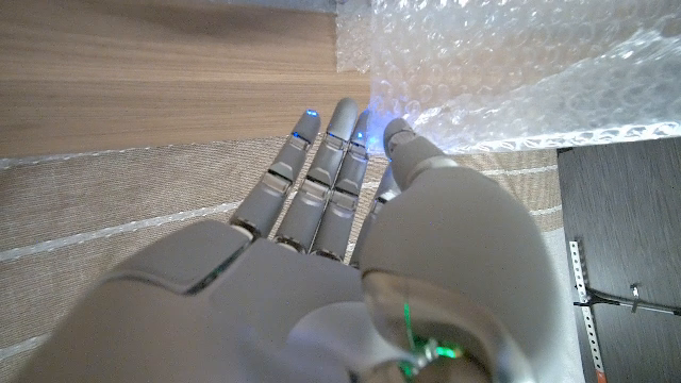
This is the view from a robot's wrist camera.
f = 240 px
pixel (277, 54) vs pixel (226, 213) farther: Pixel (226, 213).
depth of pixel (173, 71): 8.9 inches.
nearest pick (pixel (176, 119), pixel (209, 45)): Pixel (209, 45).
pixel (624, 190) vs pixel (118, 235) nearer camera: Pixel (118, 235).
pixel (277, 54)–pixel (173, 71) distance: 4.0 inches.
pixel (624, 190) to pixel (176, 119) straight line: 76.4 inches.
